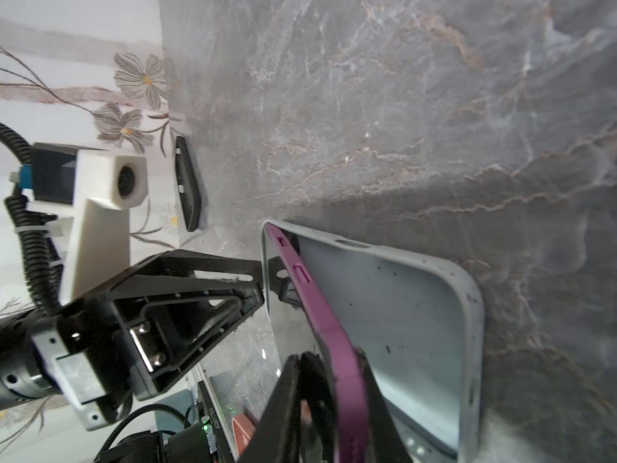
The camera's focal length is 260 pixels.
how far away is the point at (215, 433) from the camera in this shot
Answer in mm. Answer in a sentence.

The z-distance from the camera to the point at (215, 433) is 435 mm.

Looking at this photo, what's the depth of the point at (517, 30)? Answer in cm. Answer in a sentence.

Measured from the camera, the point at (517, 30) is 6.5 cm away.

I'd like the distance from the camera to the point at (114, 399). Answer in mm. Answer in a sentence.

Seen from the camera, the point at (114, 399) lies at a depth of 160 mm.

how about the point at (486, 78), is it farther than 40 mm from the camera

yes

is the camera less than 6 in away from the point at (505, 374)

yes

